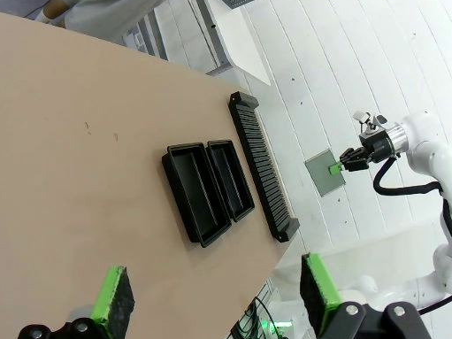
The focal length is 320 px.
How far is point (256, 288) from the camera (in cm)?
74.2
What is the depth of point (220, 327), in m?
0.556
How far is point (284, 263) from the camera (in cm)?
220.9
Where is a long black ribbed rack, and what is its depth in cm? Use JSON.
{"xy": [283, 226], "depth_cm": 99.4}
